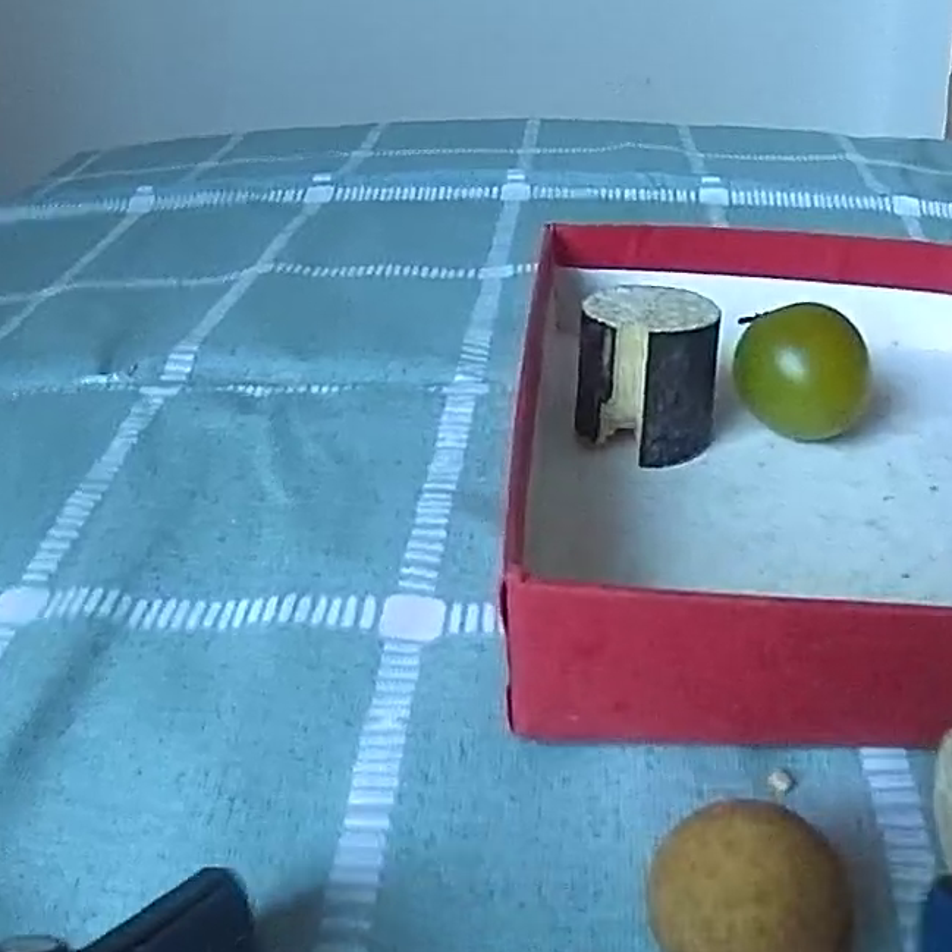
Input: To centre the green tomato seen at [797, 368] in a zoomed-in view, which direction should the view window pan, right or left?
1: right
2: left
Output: 1
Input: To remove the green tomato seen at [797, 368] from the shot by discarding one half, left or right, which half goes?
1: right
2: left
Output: 1
